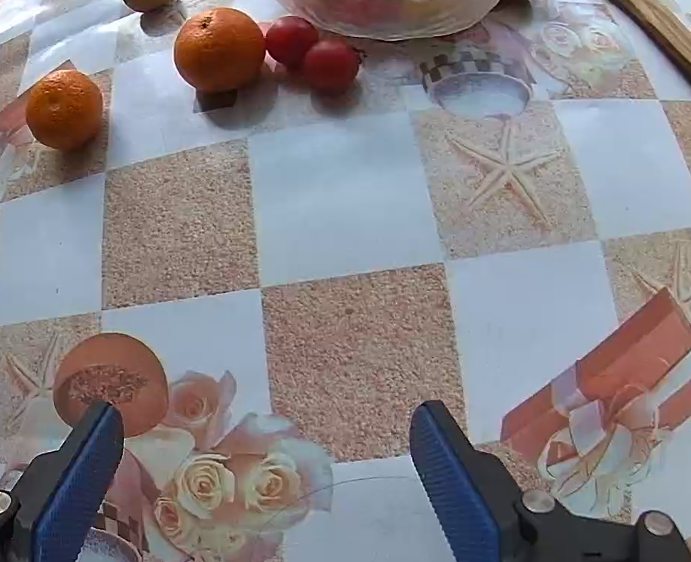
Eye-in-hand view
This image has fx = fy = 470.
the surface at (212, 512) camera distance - 14.4 cm
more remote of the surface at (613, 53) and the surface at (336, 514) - the surface at (613, 53)
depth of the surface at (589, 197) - 16.5 cm
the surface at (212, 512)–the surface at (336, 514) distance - 4.4 cm
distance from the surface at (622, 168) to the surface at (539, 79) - 5.2 cm
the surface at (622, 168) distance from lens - 16.8 cm
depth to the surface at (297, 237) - 16.7 cm
